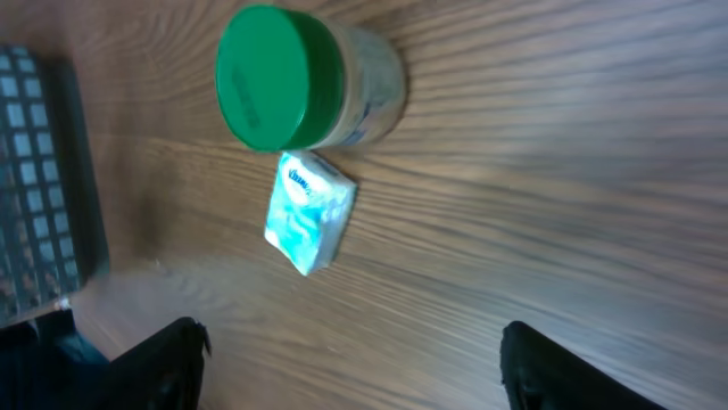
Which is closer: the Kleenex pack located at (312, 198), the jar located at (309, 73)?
the jar

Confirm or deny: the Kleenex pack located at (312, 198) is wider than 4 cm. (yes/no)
yes

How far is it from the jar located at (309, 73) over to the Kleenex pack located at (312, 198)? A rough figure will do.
11 cm

